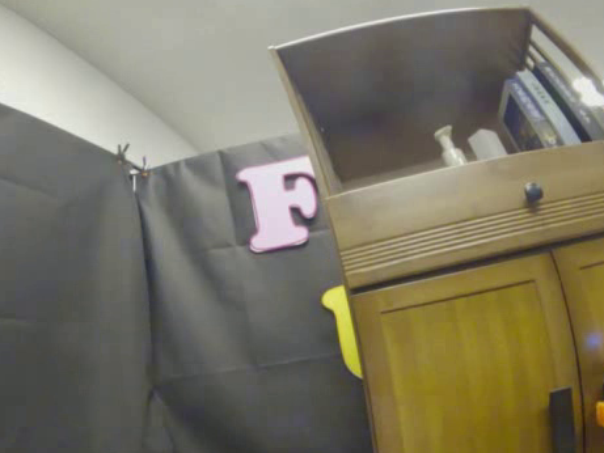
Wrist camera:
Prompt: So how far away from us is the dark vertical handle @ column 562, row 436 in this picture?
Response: about 43.0 centimeters

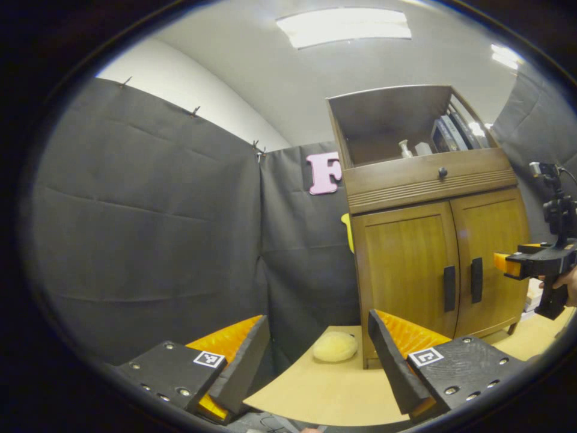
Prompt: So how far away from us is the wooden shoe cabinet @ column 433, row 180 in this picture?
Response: about 47.2 centimeters

